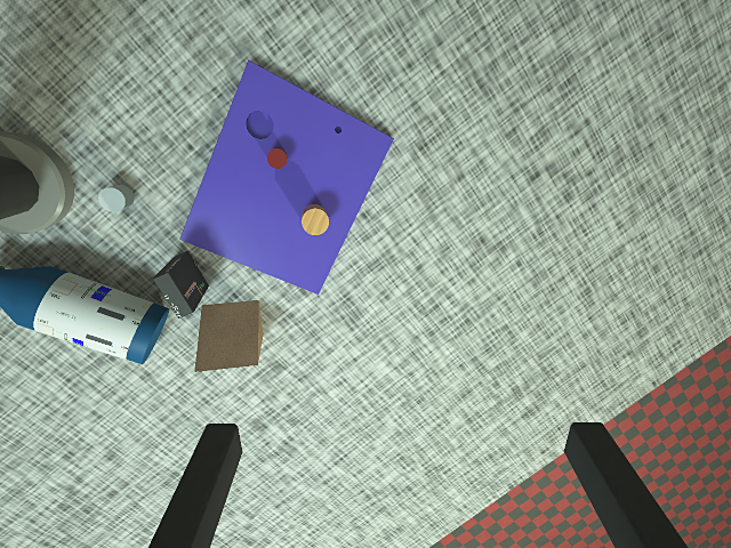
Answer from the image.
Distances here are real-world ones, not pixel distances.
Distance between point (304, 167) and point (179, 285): 16 centimeters
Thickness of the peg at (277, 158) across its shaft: 2 centimeters
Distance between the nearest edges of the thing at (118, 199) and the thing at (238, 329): 12 centimeters
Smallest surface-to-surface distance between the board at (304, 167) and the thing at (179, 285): 1 centimeter
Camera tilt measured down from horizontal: 69 deg
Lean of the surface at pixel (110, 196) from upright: 90 deg
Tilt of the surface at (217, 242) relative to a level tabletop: 0 deg
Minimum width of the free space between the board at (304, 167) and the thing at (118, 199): 5 centimeters
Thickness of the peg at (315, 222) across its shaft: 3 centimeters
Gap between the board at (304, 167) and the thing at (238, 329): 3 centimeters
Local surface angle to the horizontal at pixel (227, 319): 57 deg
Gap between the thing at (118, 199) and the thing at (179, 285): 6 centimeters
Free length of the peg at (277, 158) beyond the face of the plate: 2 centimeters
